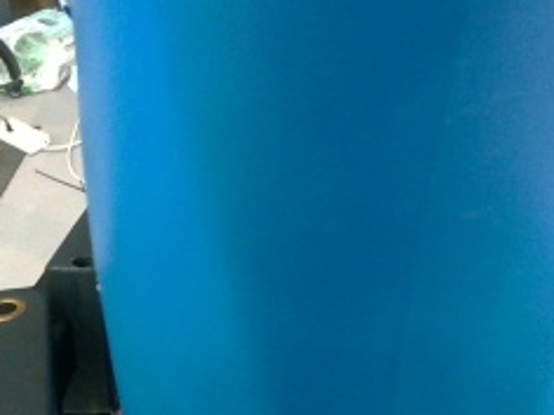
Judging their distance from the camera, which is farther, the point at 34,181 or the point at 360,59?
the point at 34,181

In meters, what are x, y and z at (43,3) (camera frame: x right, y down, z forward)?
(-1.222, -1.070, 2.519)

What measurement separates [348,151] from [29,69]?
2.272 m

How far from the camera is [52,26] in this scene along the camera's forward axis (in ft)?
6.743

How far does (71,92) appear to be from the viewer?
6.505 ft

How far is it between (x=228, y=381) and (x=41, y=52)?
227.9cm

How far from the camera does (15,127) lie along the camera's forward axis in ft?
5.745

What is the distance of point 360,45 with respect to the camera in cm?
3.8

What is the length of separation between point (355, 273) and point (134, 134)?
24 millimetres

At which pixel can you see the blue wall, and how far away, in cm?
(365, 188), 4.4 cm

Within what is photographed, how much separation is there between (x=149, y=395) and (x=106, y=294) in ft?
0.043

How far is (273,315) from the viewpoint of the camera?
50mm

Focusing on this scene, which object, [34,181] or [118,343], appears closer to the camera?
[118,343]

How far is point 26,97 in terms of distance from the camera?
194.8 centimetres

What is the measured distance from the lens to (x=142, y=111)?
45 millimetres

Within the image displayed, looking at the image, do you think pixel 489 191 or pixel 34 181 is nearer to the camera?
pixel 489 191

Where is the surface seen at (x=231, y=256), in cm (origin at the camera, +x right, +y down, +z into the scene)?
(-0.4, 0.5, 4.8)

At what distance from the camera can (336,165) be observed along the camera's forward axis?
4.3 cm
